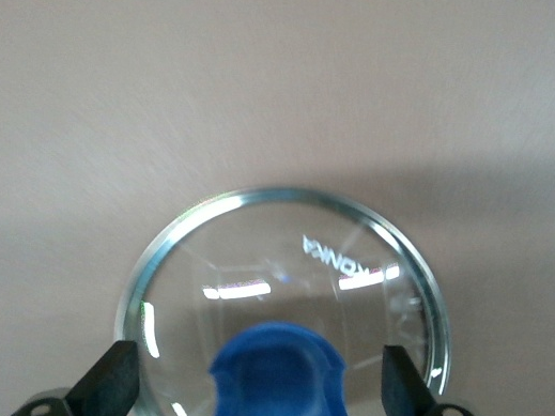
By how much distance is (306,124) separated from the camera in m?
0.212

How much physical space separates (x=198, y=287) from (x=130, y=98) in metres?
0.104

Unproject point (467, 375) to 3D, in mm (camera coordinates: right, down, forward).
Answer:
(102, 90, 217)

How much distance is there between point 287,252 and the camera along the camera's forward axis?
0.217 meters

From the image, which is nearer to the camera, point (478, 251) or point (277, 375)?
point (277, 375)

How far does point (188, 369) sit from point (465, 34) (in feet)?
0.742

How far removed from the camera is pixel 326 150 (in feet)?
0.698

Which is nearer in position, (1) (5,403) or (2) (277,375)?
(2) (277,375)

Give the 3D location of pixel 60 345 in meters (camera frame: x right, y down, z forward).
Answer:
(-0.118, 0.075, 0.226)

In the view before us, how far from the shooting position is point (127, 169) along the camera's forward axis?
0.218m

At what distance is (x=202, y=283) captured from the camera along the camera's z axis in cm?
22.0

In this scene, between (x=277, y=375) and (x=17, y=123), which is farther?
(x=17, y=123)

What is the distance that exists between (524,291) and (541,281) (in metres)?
0.010

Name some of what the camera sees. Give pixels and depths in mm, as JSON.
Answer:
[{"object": "lid", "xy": [281, 261], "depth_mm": 217}]

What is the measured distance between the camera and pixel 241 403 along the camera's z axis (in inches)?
6.52

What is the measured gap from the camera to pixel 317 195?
0.699 ft

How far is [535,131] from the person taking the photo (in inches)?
8.17

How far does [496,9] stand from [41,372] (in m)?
0.307
